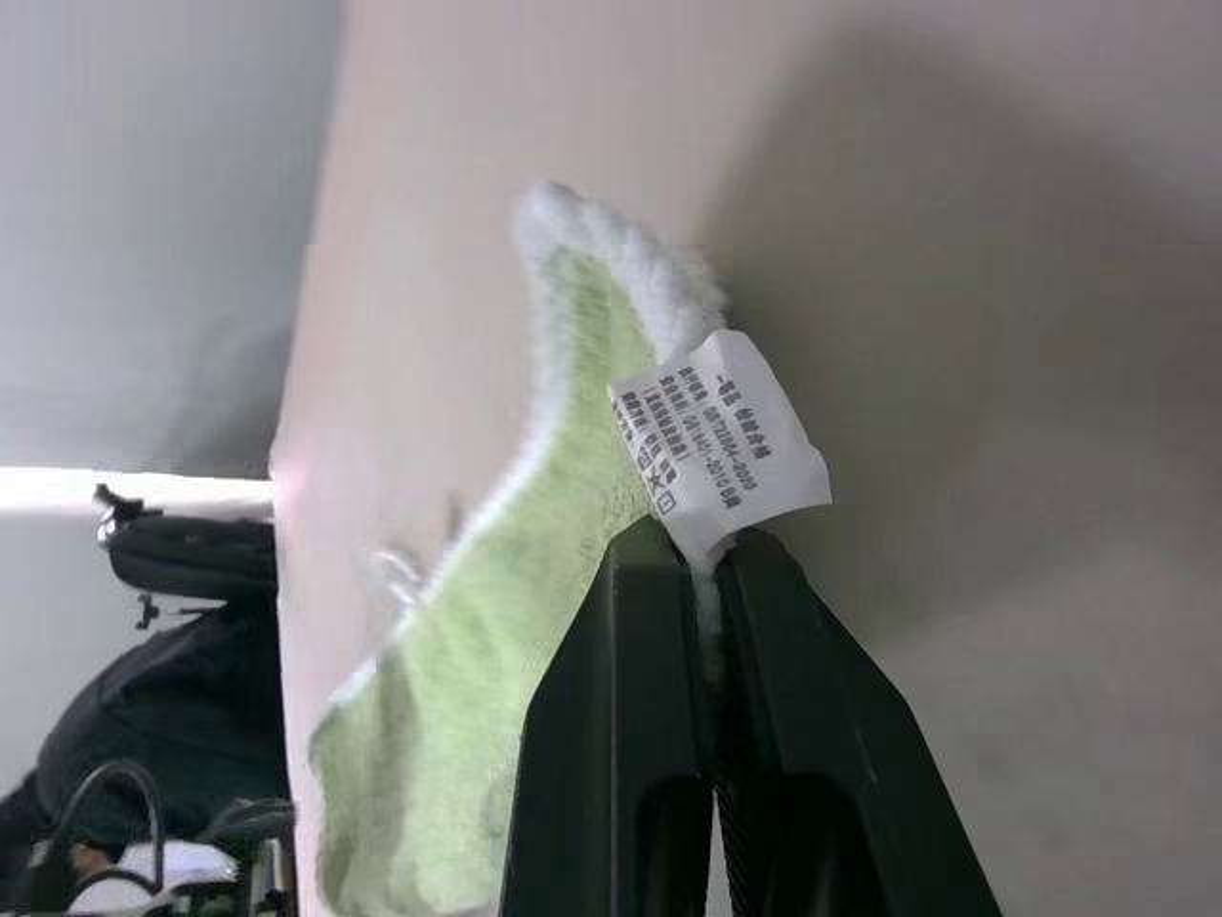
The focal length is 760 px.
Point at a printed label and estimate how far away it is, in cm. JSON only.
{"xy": [720, 440], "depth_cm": 8.3}
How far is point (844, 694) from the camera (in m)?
0.065
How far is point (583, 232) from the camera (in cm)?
11.5
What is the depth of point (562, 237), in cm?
12.2
